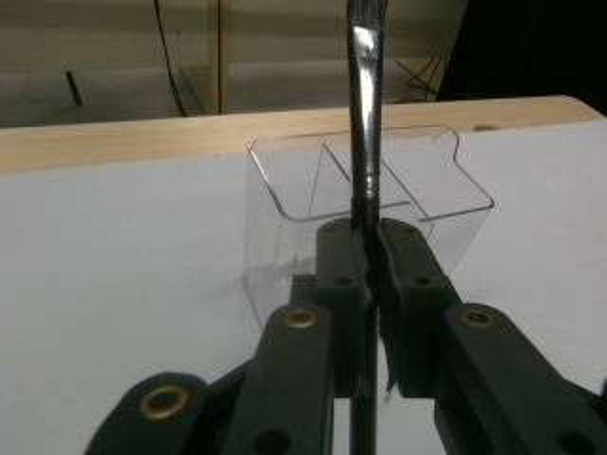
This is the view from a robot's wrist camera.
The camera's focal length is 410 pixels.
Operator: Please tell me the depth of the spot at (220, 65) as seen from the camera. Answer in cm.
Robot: 144.0cm
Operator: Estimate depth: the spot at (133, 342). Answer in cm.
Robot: 23.1cm
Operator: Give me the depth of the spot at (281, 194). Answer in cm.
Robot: 22.4cm
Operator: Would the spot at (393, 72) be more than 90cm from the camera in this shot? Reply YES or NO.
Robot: YES
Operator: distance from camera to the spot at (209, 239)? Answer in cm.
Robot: 29.1cm
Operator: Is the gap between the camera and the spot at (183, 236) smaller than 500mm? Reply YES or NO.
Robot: YES
